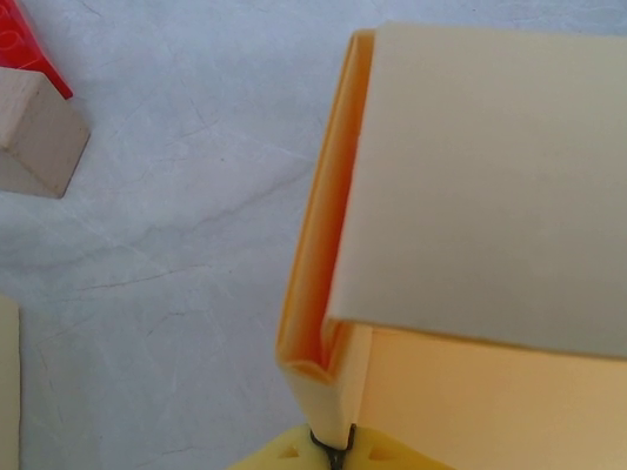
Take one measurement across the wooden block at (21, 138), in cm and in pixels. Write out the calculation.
Physical size ~ 4.1 cm
Edges: (15, 191), (30, 71)
Apparent size = sqrt((30 - 15)**2 + (191 - 71)**2) = 121 px
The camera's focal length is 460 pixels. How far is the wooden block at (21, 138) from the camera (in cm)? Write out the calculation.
Depth = focal length * physical size / apparent size = 460 * 4.1 / 121 = 15.6 cm
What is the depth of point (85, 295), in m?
0.15
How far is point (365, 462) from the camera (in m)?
0.07
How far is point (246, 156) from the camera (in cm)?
16.8
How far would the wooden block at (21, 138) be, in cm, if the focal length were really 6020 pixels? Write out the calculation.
Depth = focal length * physical size / apparent size = 6020 * 4.1 / 121 = 204.0 cm
